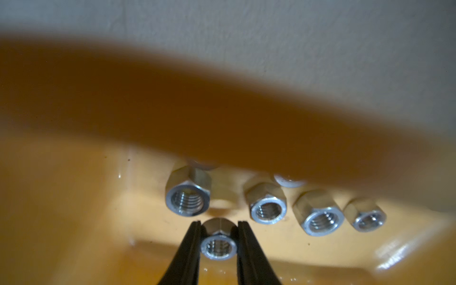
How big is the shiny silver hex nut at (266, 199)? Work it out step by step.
Actual size ≈ 2.4 cm
Edge pixels: (262, 182), (272, 223)
Apparent size = √((272 − 262)² + (223 − 182)²) = 42 px
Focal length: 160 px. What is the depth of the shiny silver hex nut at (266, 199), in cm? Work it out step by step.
Distance = focal length × actual size ÷ apparent size = 160 × 2.4 ÷ 42 = 9.1 cm
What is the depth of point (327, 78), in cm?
6.8
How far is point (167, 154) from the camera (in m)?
0.084
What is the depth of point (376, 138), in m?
0.082
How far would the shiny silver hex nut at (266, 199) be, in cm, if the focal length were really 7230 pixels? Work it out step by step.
Distance = focal length × actual size ÷ apparent size = 7230 × 2.4 ÷ 42 = 413.1 cm
